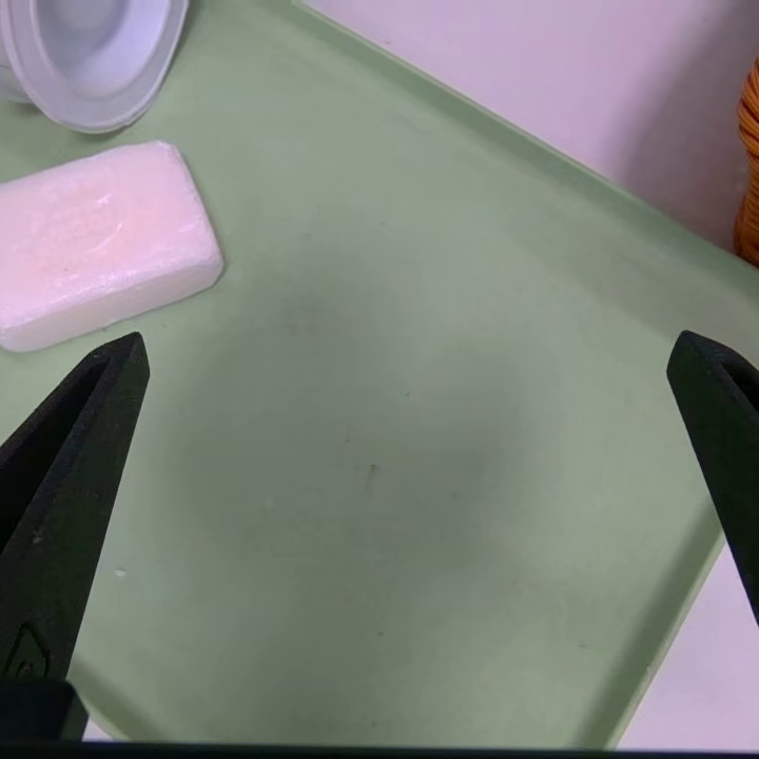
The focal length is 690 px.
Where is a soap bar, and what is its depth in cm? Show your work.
Location: (89, 244)
Edge pixels: (61, 166), (114, 321)
Span in pixels = √((114 - 61)² + (321 - 166)²) = 164 px
True span ≈ 6.2 cm
Distance = focal length · true span / span in pixels = 690 · 6.2 / 164 = 26.1 cm
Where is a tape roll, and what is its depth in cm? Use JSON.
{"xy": [74, 54], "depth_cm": 26.4}
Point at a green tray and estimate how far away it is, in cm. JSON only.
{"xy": [404, 506], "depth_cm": 24.0}
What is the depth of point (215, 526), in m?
0.235
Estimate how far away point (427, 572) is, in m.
0.232
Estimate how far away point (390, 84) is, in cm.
30.8
